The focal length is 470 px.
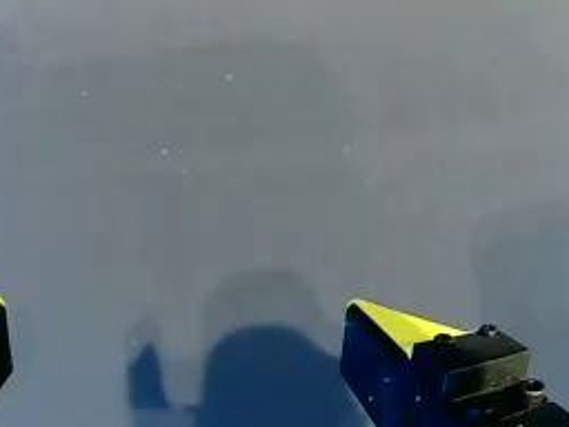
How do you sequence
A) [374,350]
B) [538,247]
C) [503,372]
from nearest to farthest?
[503,372]
[374,350]
[538,247]

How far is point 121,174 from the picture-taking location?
28.7 cm

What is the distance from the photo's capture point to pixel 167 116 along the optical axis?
29.6 centimetres

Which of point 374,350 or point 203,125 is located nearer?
point 374,350

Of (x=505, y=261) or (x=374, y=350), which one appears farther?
(x=505, y=261)

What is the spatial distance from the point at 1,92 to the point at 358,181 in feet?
0.874

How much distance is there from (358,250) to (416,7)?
185mm

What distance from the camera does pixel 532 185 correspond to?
0.298 metres

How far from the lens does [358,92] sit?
12.00 inches

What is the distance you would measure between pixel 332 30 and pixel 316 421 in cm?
25.8

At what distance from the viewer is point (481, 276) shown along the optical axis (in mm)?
285

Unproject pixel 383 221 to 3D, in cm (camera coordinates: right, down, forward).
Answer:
(6.2, 0.6, 28.9)

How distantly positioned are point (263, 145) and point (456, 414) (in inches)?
9.34

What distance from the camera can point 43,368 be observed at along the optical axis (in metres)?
0.260

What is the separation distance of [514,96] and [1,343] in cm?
34.0

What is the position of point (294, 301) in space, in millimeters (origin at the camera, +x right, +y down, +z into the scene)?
(7, 52, 278)

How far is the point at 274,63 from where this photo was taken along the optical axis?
30.6 cm

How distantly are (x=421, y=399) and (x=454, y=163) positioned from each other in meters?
0.237

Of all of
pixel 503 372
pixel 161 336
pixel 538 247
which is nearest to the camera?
pixel 503 372

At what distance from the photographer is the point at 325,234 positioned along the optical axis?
0.286 metres

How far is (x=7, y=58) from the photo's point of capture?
0.300 m

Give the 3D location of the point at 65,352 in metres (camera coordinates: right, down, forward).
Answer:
(-0.132, 0.093, 0.264)

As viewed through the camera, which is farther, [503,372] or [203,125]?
[203,125]
